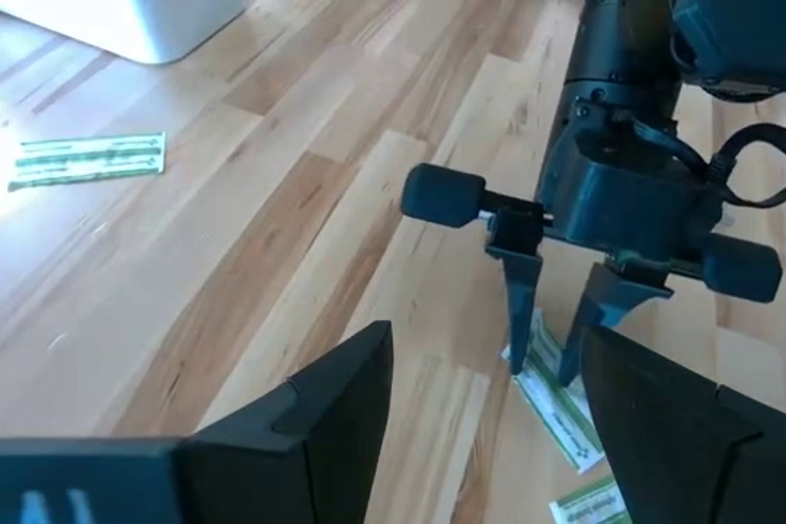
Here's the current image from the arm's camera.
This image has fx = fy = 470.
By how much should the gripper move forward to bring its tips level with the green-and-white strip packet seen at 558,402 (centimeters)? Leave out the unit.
12.4
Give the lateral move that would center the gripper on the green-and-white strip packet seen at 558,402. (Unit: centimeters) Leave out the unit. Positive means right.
4.8
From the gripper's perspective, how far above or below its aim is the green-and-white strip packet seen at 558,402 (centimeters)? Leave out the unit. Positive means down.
10.5
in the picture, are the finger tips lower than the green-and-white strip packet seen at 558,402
no
